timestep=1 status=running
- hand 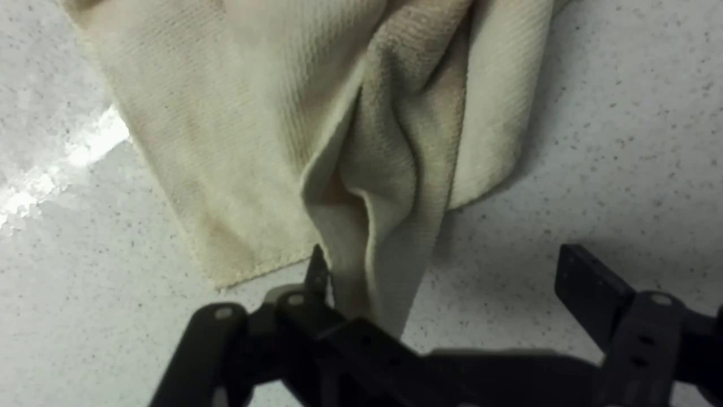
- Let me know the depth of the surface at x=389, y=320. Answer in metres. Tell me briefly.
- I'd estimate 0.144 m.
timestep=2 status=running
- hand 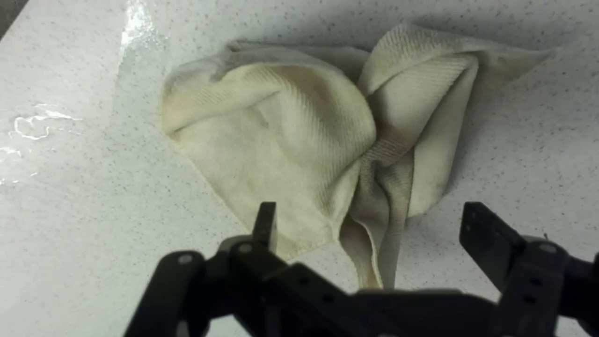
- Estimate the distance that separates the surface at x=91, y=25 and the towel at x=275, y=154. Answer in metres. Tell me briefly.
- Just about 0.147 m.
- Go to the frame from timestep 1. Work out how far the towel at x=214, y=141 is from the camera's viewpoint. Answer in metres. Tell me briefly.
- Roughly 0.183 m from the viewpoint.
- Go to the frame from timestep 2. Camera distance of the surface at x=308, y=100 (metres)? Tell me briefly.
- Around 0.184 m.
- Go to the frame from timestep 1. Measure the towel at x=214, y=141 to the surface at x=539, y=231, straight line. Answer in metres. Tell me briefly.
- That's roughly 0.142 m.
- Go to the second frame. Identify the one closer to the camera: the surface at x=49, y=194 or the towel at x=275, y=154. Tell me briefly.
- The closer one is the towel at x=275, y=154.
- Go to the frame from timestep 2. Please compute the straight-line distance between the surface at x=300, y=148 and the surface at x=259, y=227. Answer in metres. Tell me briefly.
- Straight line: 0.082 m.
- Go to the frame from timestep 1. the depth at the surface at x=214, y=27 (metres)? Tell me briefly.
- The surface at x=214, y=27 sits about 0.168 m away.
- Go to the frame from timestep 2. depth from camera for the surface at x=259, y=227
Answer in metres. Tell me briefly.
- About 0.132 m.
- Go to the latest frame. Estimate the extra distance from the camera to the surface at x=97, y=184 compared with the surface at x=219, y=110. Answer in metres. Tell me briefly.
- Around 0.081 m deeper.
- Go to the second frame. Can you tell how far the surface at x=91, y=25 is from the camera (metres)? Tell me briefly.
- About 0.223 m from the camera.
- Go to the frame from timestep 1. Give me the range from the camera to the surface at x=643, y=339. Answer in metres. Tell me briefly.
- Approximately 0.091 m.
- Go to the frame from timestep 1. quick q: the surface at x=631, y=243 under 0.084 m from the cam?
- no
